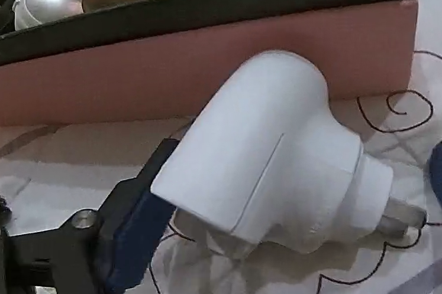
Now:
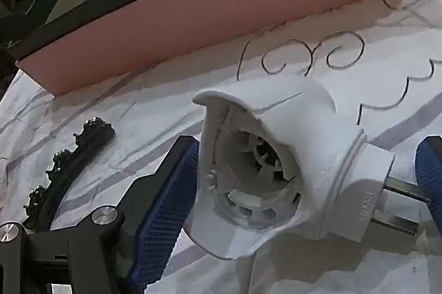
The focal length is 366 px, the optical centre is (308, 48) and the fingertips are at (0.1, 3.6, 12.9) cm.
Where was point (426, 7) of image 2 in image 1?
[421, 141]
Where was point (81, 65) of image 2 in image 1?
out of view
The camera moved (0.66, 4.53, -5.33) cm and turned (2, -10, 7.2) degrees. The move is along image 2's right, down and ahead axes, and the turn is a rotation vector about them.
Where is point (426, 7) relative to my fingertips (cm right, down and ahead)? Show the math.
Match in image 1: (421, 141)
Lens distortion: small
Without the rotation = (421, 141) rotated by (-2, 10, -7.2) degrees = (510, 142)
Shift in y = 142 - 7 = 135 px
Pixels from centre = 142 - 48 = 94 px
Depth = (focal length * move down - pixels from centre * move ahead) / shift = (366 * 4.53 - 94 * (-5.33)) / 135 = (1657.98 - (-501.02)) / 135 = 2159 / 135 = 16.0 cm
Right of the camera ≈ 5.4 cm
Down from the camera ≈ -1.8 cm
From the fingertips = (right, down, depth) - fingertips = (5.4, -1.8, 16.0) - (0.1, 3.6, 12.9) = (5.3, -5.4, 3.1) cm
If I closed now, would that point be between the fingertips? no
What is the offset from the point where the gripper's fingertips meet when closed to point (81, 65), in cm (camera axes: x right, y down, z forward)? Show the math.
Match in image 1: out of view, so can't triangulate
Depth ≈ 21.1 cm
Right of the camera ≈ -15.2 cm
Down from the camera ≈ 1.2 cm
From the fingertips = (right, down, depth) - fingertips = (-15.2, 1.2, 21.1) - (0.1, 3.6, 12.9) = (-15.3, -2.4, 8.2) cm
If I closed now, would that point be between the fingertips? no
